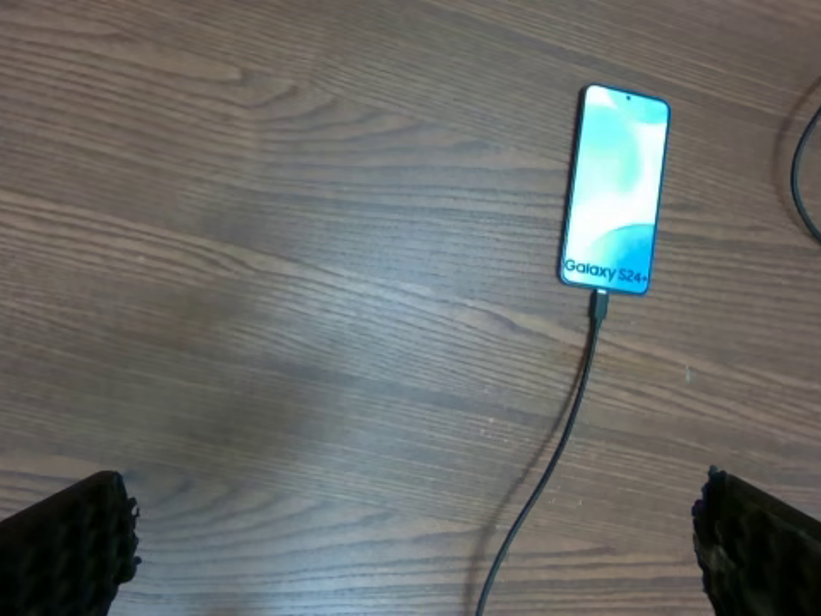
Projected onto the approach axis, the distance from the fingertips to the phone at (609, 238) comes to 0.338 m.
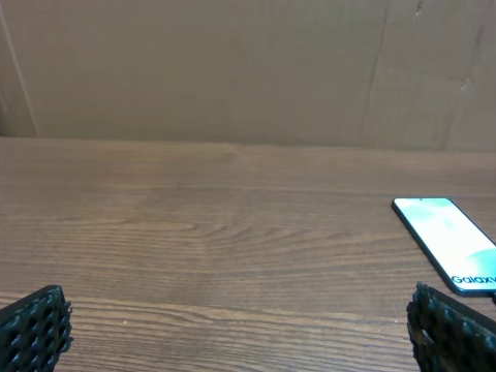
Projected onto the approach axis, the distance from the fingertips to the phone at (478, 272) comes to 0.182 m.
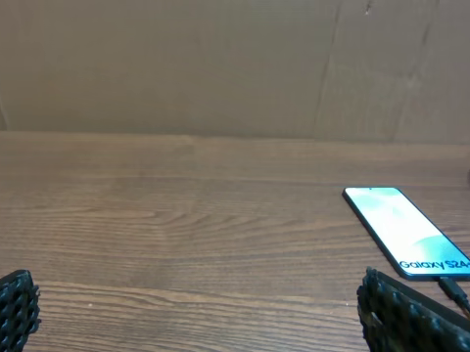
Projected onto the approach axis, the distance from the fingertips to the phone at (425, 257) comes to 0.182 m.
